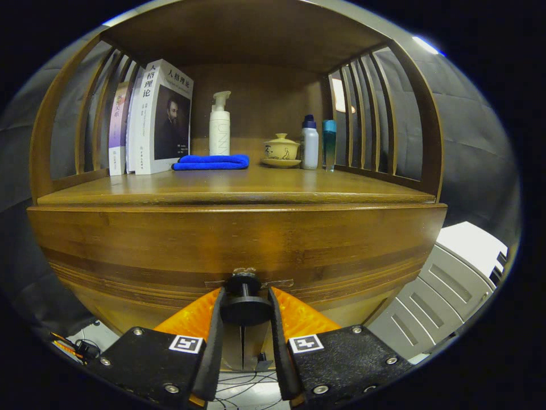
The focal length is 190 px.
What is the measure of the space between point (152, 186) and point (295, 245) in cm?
14.4

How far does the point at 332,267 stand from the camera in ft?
0.522

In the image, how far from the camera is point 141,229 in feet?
0.378

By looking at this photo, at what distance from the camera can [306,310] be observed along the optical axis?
0.100m

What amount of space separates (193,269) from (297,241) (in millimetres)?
88

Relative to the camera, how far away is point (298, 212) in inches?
5.43

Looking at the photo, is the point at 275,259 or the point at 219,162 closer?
the point at 275,259

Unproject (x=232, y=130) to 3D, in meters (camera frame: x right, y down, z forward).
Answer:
(-0.094, -0.217, 0.425)

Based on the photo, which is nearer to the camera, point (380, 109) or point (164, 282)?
point (164, 282)

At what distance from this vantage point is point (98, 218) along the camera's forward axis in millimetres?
103

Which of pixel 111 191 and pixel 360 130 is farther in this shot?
pixel 360 130

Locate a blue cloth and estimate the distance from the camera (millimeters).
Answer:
[211,162], 300 millimeters

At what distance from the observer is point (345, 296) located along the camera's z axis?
173mm

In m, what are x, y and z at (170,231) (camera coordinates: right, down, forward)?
(-0.075, 0.022, 0.121)

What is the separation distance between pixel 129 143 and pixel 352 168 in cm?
45.3

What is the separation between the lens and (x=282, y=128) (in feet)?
1.492

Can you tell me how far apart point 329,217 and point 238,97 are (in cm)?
43.9

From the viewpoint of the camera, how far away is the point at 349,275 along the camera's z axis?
0.547ft
